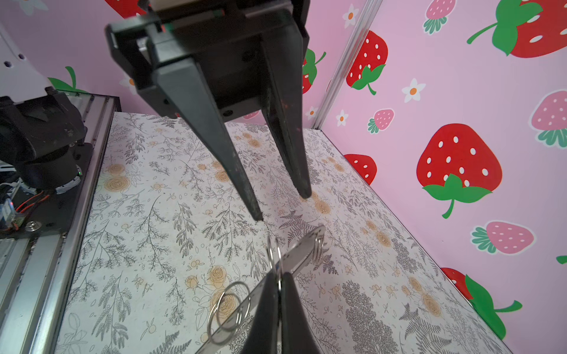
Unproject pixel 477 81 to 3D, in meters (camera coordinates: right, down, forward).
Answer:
(0.465, -0.200, 0.465)

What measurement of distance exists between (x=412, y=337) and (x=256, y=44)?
19.41 inches

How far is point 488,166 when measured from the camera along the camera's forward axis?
17.90 inches

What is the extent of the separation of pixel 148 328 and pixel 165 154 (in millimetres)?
339

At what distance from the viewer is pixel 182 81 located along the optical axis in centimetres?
8.8

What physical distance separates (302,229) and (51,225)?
423mm

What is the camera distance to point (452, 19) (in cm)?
50.3

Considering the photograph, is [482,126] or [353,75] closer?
[482,126]

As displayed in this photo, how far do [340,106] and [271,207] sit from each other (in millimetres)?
550

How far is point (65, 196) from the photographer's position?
0.326m

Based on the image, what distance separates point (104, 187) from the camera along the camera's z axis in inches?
14.52

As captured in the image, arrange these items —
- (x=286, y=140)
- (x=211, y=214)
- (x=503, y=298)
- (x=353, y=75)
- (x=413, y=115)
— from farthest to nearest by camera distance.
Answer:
(x=353, y=75), (x=413, y=115), (x=503, y=298), (x=211, y=214), (x=286, y=140)

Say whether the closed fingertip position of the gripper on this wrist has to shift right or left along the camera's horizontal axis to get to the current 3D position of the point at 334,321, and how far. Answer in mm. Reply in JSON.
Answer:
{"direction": "right", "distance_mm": 91}

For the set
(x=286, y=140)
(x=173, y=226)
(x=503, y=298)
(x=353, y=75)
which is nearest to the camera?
(x=286, y=140)

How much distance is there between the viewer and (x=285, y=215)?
46.2cm

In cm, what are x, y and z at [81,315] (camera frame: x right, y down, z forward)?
(-24.4, 16.5, 24.3)

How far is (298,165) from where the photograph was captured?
10.6cm

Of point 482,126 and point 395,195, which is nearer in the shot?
point 482,126

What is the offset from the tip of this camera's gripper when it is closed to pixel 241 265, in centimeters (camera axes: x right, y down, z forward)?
(-6.8, 10.2, 25.4)

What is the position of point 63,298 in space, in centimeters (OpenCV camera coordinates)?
(-27.2, 14.8, 24.8)

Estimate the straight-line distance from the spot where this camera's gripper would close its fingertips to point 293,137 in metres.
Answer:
0.069

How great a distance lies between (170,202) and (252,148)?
28.6 cm

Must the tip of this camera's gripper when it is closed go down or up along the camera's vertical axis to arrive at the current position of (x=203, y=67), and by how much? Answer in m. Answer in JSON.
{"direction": "up", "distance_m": 0.099}

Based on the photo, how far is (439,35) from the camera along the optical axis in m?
0.526

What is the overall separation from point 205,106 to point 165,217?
0.343 meters

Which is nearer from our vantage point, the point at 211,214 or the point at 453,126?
the point at 211,214

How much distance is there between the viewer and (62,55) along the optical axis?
1.555ft
